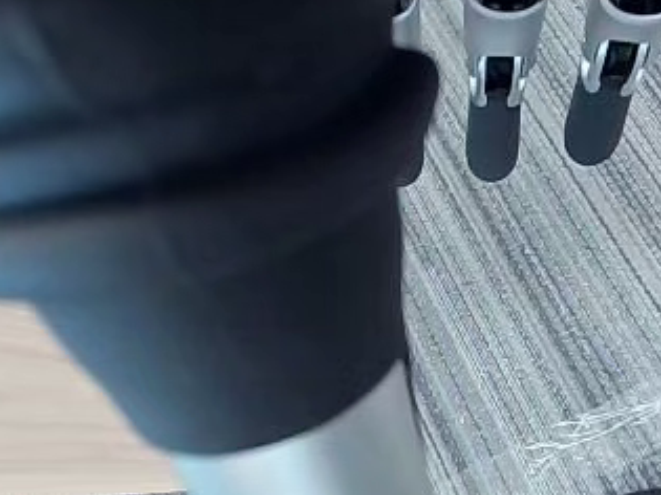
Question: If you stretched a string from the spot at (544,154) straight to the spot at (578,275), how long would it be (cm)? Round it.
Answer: 13

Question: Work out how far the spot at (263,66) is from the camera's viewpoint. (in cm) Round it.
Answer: 5

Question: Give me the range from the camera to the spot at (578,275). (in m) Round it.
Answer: 0.58

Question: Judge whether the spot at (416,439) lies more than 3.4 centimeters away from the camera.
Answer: Yes.

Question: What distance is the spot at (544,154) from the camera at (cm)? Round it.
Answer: 63

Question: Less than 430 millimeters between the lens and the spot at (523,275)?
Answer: No.

